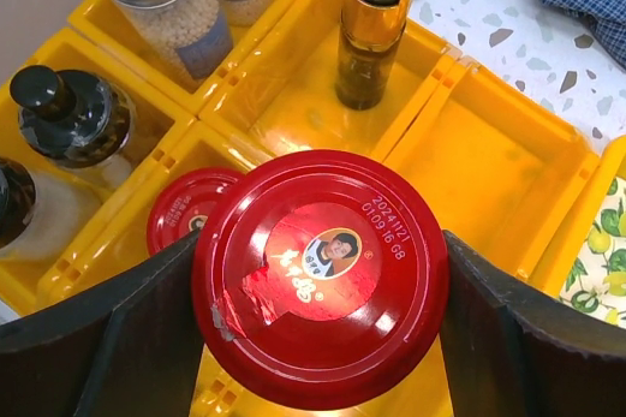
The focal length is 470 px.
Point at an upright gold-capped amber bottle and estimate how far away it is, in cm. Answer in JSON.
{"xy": [373, 11], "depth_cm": 25.8}
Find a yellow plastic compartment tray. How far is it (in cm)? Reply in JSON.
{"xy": [488, 149], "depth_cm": 39.9}
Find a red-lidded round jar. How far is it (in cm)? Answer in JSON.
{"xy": [320, 275], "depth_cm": 11.2}
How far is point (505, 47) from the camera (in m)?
0.427
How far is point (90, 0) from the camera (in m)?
0.332
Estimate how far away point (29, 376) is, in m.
0.059
